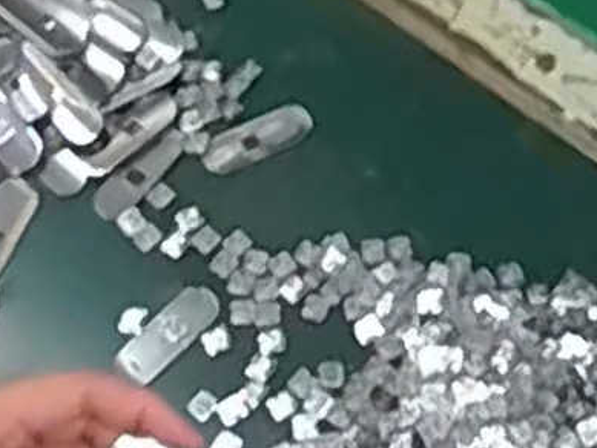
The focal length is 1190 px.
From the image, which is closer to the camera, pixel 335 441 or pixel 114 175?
pixel 335 441

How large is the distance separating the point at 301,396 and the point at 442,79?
0.533 ft

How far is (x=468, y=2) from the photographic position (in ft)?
1.838

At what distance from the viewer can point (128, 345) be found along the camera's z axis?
498 millimetres

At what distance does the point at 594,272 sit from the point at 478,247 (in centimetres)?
5.1

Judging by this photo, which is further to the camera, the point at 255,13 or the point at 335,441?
the point at 255,13

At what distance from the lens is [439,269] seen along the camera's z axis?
1.664 feet

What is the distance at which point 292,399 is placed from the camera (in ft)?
1.598

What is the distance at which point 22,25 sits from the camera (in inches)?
21.66

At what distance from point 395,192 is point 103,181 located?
12.8 cm

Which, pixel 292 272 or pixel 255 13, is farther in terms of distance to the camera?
pixel 255 13

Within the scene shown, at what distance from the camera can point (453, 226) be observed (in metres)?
0.516

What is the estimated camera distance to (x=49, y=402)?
0.380m

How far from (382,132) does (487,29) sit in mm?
73

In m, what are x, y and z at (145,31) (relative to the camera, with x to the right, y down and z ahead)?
(-0.071, -0.089, 0.550)

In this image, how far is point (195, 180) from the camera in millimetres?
528

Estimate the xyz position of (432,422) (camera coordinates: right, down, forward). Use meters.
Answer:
(0.053, 0.079, 0.479)

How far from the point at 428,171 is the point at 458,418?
0.112 meters

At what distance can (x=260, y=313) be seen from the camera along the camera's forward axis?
19.80 inches

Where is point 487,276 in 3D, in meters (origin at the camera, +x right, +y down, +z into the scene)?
(0.080, 0.023, 0.506)

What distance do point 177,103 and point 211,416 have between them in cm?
14.5
